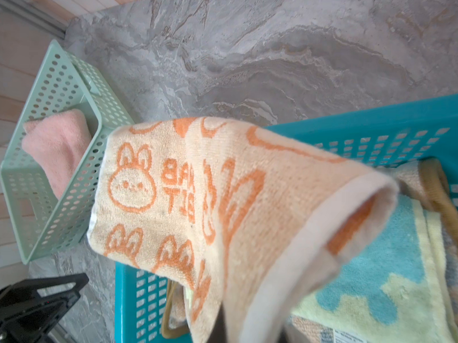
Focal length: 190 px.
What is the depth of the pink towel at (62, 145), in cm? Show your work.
Actual size ~ 12.1 cm
Edges: (38, 163), (87, 128)
Apparent size = sqrt((87 - 38)**2 + (163 - 128)**2) = 60 px
Depth = focal length * actual size / apparent size = 190 * 12.1 / 60 = 38.3 cm
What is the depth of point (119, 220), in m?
0.162
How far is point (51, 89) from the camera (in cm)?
41.7
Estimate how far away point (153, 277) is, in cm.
23.7
